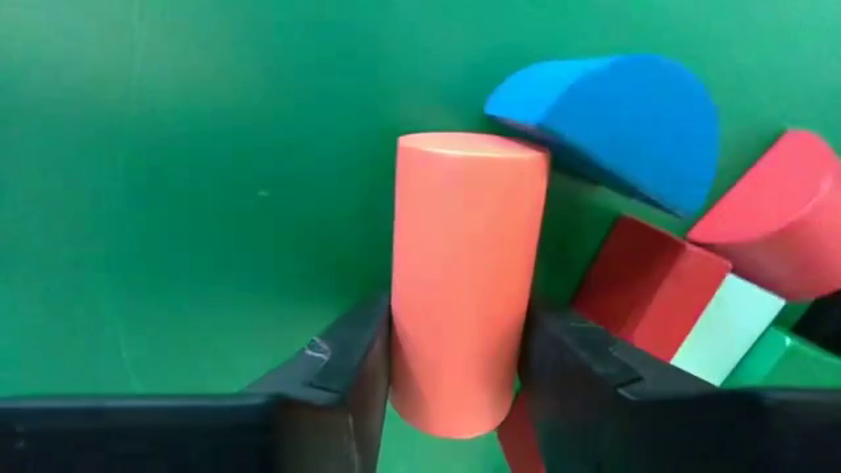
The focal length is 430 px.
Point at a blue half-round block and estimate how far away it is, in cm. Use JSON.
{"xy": [618, 125], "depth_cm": 7.0}
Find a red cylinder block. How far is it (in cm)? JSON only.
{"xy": [468, 275], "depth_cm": 7.9}
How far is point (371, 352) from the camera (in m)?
0.07
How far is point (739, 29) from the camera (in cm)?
9.9
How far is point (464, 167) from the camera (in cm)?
7.3
